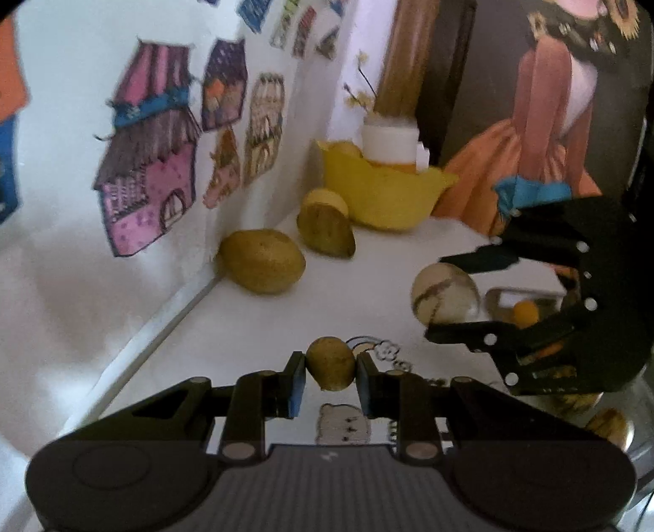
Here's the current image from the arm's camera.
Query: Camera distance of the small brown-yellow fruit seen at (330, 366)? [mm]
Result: 126 mm
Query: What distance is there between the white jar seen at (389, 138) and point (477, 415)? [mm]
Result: 395 mm
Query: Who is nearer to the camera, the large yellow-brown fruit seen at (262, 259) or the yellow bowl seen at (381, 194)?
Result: The large yellow-brown fruit
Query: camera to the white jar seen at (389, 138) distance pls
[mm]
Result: 397 mm
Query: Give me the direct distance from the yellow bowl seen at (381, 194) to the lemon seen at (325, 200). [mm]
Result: 74 mm
